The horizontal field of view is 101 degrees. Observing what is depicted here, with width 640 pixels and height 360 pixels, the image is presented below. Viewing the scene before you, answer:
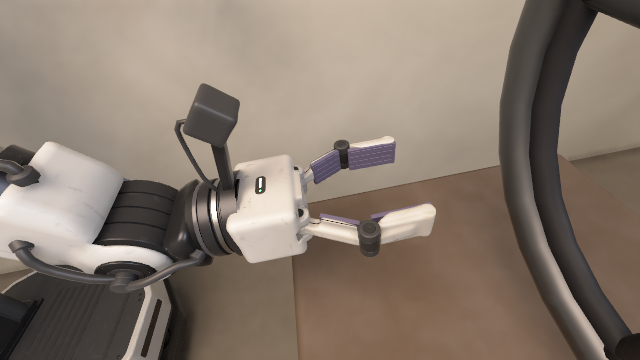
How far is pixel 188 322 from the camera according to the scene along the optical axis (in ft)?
2.98

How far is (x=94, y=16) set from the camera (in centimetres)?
60.0

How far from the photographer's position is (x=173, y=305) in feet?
2.77

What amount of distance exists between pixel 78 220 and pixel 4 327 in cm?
88.3

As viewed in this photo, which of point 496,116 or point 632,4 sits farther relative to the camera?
point 496,116

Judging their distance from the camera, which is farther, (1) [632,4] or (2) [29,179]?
(2) [29,179]

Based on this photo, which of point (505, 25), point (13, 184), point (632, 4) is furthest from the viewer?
point (505, 25)

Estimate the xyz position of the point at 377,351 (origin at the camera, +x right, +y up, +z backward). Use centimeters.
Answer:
(5.7, -17.0, -26.4)

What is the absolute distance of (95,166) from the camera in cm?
18.8

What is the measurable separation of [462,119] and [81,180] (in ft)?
3.39

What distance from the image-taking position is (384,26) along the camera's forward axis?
69.7 cm

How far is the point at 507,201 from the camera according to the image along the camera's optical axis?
0.22m

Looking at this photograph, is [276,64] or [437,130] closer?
[276,64]

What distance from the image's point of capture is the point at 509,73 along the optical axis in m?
0.19

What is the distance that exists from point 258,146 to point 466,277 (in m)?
0.74

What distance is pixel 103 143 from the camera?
32.07 inches

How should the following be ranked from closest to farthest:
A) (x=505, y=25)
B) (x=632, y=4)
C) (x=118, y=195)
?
(x=632, y=4), (x=118, y=195), (x=505, y=25)

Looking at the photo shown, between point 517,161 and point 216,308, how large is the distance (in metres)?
1.00

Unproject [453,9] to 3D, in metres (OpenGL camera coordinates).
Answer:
(0.348, 0.444, -0.691)

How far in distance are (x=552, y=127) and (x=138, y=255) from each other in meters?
0.30

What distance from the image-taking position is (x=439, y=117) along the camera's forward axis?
0.92 meters

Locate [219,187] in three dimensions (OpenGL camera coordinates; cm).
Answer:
(-7.5, -0.6, -19.8)

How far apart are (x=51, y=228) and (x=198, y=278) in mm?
984
